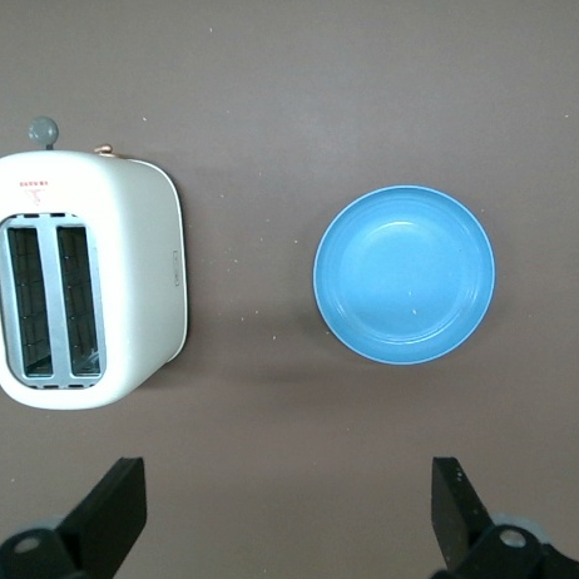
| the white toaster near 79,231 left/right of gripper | left |
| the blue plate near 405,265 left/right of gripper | right |
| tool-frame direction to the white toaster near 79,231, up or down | up |
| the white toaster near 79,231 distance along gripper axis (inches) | 11 |
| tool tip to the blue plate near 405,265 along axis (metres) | 0.39 |
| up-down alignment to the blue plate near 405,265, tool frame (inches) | up by 2 |
